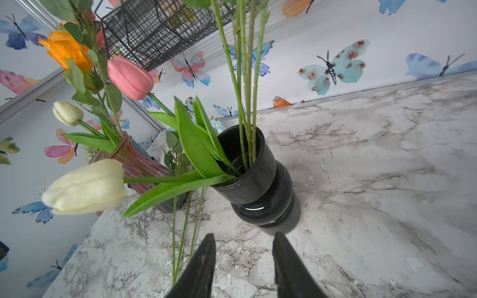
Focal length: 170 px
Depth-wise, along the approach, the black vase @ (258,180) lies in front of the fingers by nine centimetres.
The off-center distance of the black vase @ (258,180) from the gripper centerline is two centimetres right.
